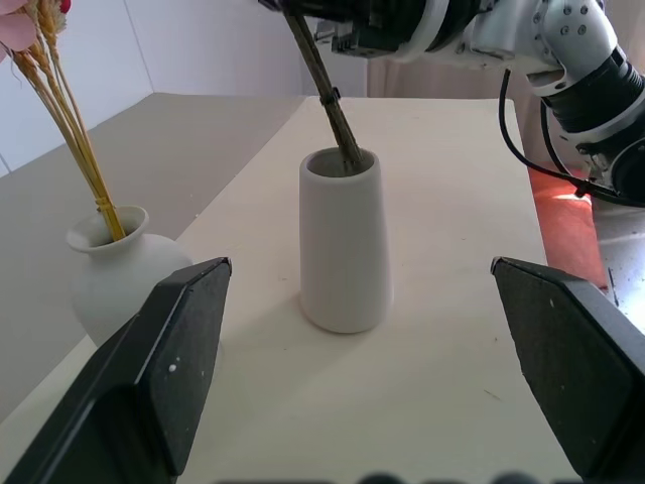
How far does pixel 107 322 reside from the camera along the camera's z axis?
0.237 metres

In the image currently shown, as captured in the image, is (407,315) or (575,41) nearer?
(575,41)

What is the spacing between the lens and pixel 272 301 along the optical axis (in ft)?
1.192

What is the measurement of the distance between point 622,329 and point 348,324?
26.1 centimetres

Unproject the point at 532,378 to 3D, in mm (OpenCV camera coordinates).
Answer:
(45, 29, 84)

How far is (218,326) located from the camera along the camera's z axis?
9.1 centimetres

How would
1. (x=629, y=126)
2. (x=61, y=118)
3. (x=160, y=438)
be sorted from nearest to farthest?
(x=160, y=438) → (x=61, y=118) → (x=629, y=126)

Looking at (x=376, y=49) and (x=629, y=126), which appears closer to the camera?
(x=376, y=49)

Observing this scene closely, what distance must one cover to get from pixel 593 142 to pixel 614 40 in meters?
0.072

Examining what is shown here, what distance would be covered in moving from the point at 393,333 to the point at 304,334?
74mm

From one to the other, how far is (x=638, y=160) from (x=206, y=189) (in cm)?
47.3

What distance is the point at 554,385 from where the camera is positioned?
0.252ft

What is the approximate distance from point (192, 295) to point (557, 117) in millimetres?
336

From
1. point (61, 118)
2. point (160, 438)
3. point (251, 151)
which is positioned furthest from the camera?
point (251, 151)

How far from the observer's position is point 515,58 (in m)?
0.273

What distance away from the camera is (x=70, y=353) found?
33.2 cm

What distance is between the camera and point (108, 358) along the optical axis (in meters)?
0.061

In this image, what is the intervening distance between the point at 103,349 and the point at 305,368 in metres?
0.254

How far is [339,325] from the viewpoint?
320mm

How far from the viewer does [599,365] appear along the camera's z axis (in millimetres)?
65

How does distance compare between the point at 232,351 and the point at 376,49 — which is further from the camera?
the point at 232,351

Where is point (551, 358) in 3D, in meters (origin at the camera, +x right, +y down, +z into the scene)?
(0.046, 0.023, 0.078)

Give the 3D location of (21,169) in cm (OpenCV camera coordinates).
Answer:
(-50.3, -12.5, 64.5)
